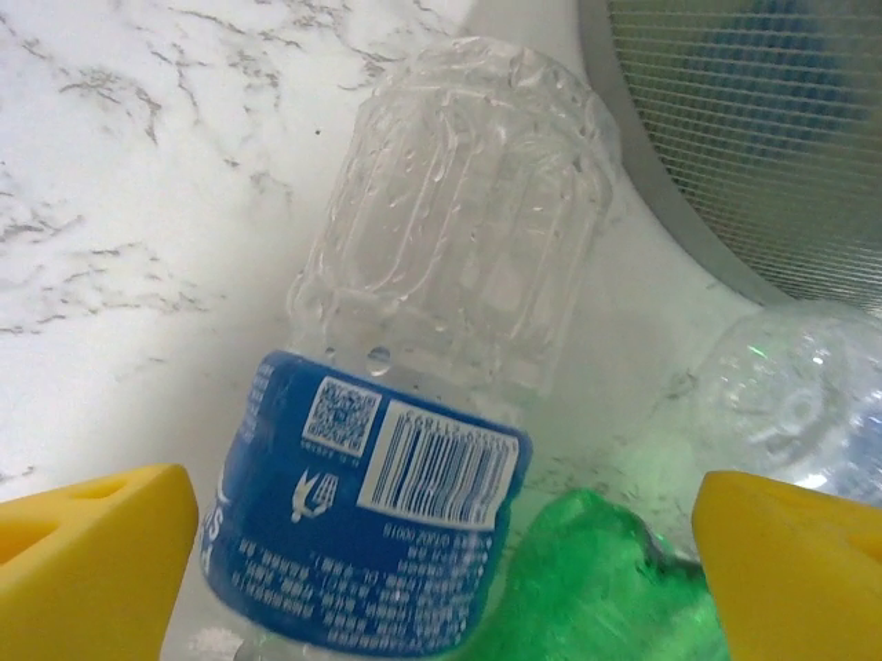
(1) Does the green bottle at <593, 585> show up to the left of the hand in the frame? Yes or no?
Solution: no
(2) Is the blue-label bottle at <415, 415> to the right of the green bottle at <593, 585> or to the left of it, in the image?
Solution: left
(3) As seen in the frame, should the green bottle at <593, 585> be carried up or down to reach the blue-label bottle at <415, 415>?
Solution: up
